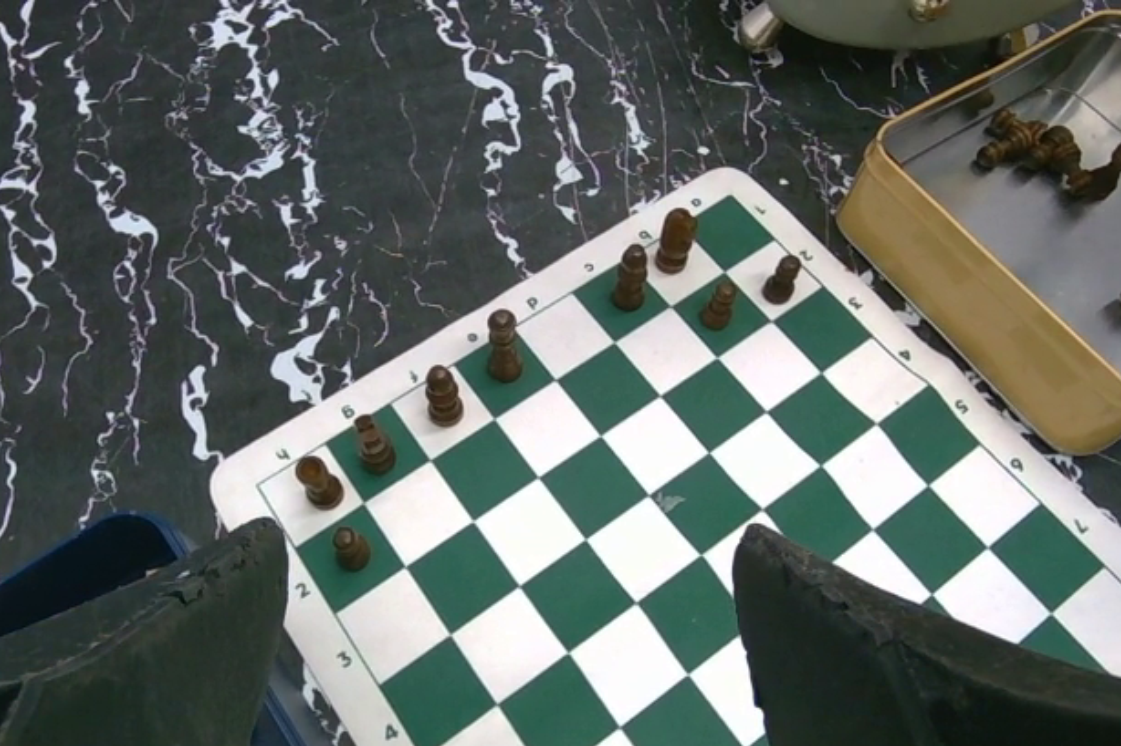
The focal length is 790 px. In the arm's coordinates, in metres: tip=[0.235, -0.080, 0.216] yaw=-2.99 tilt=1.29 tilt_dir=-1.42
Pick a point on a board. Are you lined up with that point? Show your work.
Board: at (521, 652)
Where the gripper would land if it went straight down: (512, 680)
Error right in the picture ~ 0.004 m
Error up in the picture ~ 0.012 m
Picture right, in the arm's axes = (cos(yaw), sin(yaw)) = (cos(-2.99), sin(-2.99)) = (-0.989, -0.151)
Picture up, in the arm's axes = (-sin(yaw), cos(yaw)) = (0.151, -0.989)
Move = error right * picture right + error up * picture up = 0.004 * (-0.989, -0.151) + 0.012 * (0.151, -0.989) = (-0.002, -0.012) m
Goal = tip + move = (0.235, -0.080) + (-0.002, -0.012) = (0.233, -0.092) m
Length of the move = sqrt((-0.002)**2 + (-0.012)**2) = 0.012 m
Lined up (within 0.02 m)? 0.012 < 0.02, so yes
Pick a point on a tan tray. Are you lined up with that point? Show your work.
Tan tray: at (1054, 338)
Where the gripper would land if it went straight down: (512, 680)
Error right in the picture ~ 0.238 m
Error up in the picture ~ 0.138 m
Picture right, in the arm's axes = (cos(yaw), sin(yaw)) = (cos(-2.99), sin(-2.99)) = (-0.989, -0.151)
Picture up, in the arm's axes = (-sin(yaw), cos(yaw)) = (0.151, -0.989)
Move = error right * picture right + error up * picture up = 0.238 * (-0.989, -0.151) + 0.138 * (0.151, -0.989) = (-0.215, -0.172) m
Goal = tip + move = (0.235, -0.080) + (-0.215, -0.172) = (0.020, -0.252) m
Length of the move = sqrt((-0.215)**2 + (-0.172)**2) = 0.275 m
Lined up (within 0.02 m)? 0.275 >= 0.02, so no
